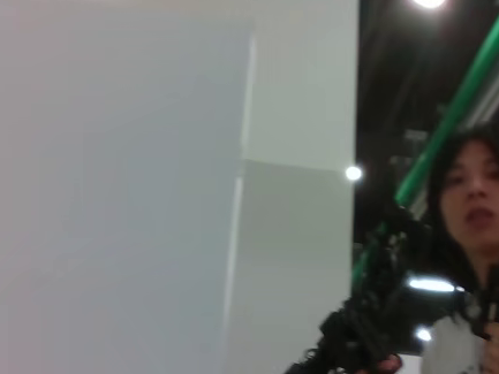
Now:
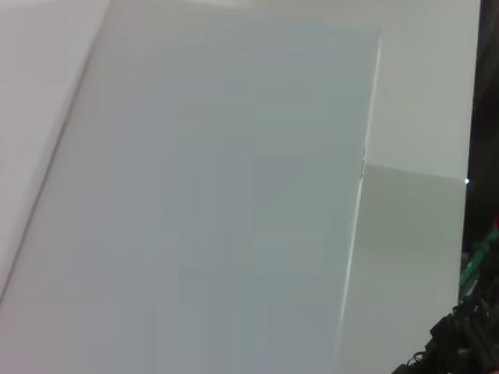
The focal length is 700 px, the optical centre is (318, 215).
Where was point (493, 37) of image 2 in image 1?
[375, 32]
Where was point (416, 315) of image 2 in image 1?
[310, 311]
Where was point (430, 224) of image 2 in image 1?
[320, 220]
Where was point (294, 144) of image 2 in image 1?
[166, 146]
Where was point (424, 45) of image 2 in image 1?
[306, 41]
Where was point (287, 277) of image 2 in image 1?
[164, 287]
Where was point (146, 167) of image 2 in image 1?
[1, 176]
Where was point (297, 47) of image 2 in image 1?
[166, 44]
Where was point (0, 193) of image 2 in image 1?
out of view
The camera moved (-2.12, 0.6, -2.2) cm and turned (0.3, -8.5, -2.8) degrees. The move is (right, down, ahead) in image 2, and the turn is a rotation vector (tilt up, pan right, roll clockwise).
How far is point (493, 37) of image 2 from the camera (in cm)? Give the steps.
Same point in image 1: (375, 32)
Lens distortion: small
With the camera's turn undone = (375, 32) rotated by (-0.3, 8.5, 2.8) degrees = (491, 37)
Parallax in x = 491 − 493 = -2 px, too small to triangulate
Depth ≈ 603.0 cm
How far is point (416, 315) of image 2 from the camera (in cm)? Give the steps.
Same point in image 1: (310, 311)
Lens distortion: small
With the camera's turn undone = (310, 311) rotated by (-0.3, 8.5, 2.8) degrees = (410, 318)
Parallax in x = 410 − 416 = -6 px, too small to triangulate
Depth ≈ 219.8 cm
